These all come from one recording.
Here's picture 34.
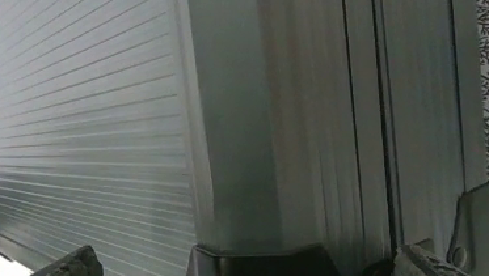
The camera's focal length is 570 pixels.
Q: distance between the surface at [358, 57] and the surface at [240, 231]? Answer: 2.0 inches
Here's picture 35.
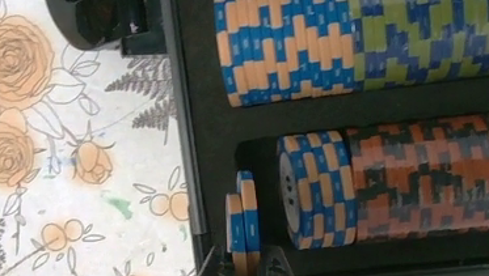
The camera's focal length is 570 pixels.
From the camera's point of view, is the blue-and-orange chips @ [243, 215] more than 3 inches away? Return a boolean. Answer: True
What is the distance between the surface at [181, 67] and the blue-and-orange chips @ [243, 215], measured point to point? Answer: 2.9 inches
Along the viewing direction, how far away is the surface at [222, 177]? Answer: 7.6 inches
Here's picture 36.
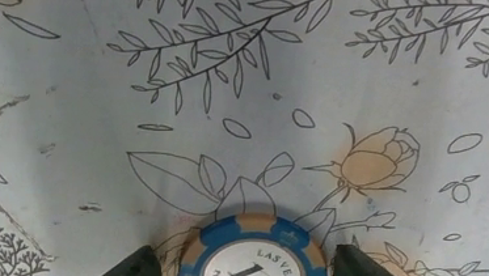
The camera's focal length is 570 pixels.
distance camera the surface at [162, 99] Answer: 5.1 inches
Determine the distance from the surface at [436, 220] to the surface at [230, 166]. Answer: 2.2 inches
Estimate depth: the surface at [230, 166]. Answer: 5.4 inches
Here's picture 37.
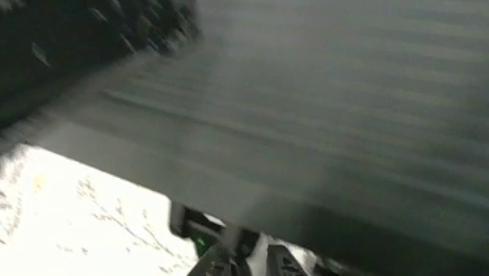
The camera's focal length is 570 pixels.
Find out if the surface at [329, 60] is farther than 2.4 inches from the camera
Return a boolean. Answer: True
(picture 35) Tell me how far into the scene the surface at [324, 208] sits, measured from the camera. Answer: 6.9 inches
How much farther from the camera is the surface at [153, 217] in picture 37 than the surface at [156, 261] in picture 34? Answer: 4.2 inches
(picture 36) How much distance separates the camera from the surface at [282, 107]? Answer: 5.2 inches
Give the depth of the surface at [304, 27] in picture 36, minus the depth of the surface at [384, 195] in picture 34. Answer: -0.9 inches
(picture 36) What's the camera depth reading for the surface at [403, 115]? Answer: 5.2 inches
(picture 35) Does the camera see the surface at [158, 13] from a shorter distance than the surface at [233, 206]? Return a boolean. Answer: False
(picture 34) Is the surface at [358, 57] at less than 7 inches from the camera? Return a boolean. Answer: True
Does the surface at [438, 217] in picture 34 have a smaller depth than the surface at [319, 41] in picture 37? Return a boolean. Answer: False
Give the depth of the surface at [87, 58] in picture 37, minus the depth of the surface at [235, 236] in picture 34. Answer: -0.8 inches
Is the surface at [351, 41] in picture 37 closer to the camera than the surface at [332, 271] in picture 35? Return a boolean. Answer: True
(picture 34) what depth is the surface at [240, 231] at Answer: 5.2 inches
